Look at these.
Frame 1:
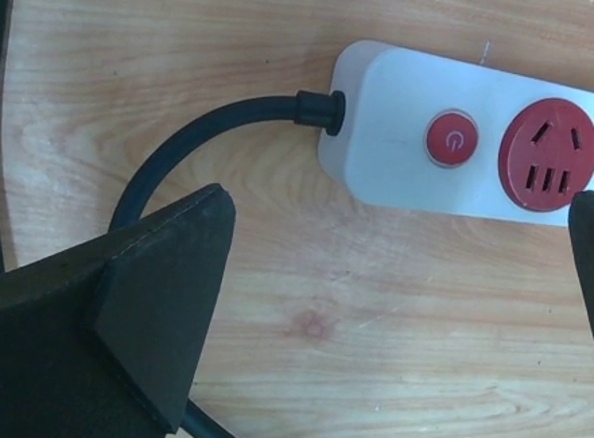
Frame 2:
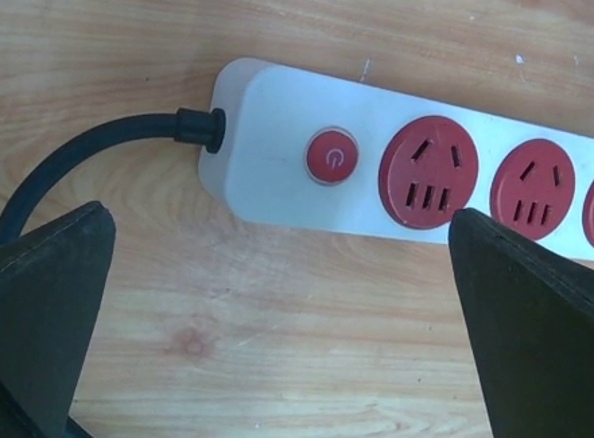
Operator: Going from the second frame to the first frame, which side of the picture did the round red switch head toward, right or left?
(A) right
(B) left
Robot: A
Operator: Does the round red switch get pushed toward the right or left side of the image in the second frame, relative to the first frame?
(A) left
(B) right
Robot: A
